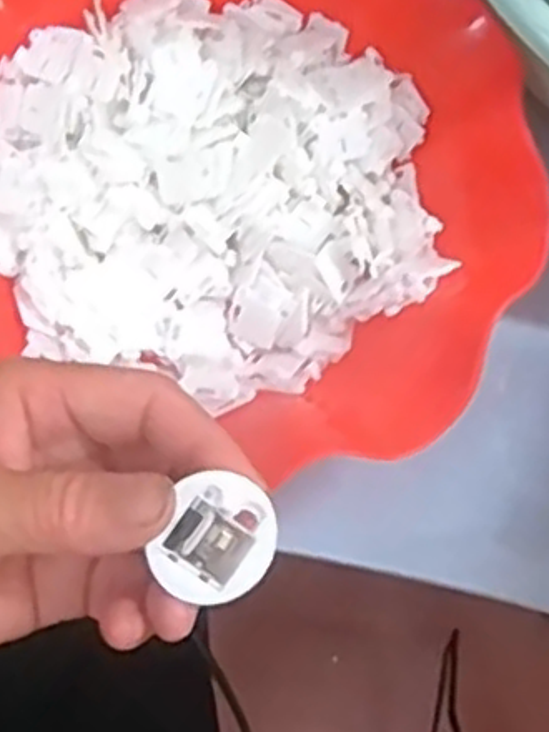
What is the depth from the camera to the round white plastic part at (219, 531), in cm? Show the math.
Edges: (210, 470), (210, 607)
Actual size parallel to the image plane ≈ 3.4 cm
Size in the image = 607 − 470 = 137 px
Focal length ≈ 1000 px
Depth = focal length × actual size ÷ size in the image = 1000 × 3.4 ÷ 137 = 24.8 cm
